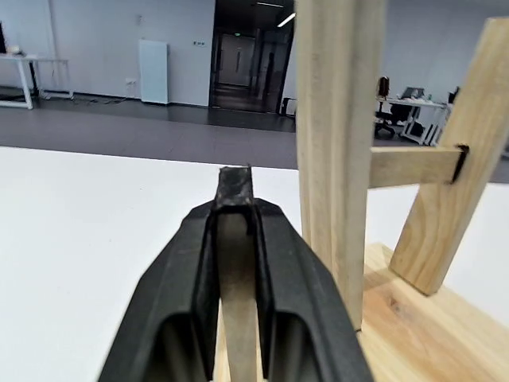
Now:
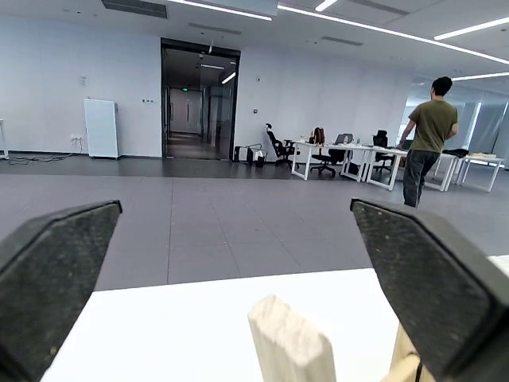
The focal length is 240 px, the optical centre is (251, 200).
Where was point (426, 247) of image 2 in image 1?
on the gripper
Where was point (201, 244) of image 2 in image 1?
hidden
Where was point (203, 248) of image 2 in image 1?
hidden
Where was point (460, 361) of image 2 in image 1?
on the gripper
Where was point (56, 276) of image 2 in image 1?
on the gripper
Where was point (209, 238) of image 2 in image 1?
hidden
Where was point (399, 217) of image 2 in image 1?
on the gripper
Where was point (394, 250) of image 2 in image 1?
on the gripper
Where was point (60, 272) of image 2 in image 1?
on the gripper
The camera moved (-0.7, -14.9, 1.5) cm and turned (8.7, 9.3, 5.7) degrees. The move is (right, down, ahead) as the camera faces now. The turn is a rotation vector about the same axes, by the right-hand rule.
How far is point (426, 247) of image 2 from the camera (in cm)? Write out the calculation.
Same point in image 1: it moves with the camera, so can't triangulate
Estimated depth ≈ 6.6 cm
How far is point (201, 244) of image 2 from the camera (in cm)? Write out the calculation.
Same point in image 1: hidden, so can't triangulate
Estimated depth ≈ 180.4 cm
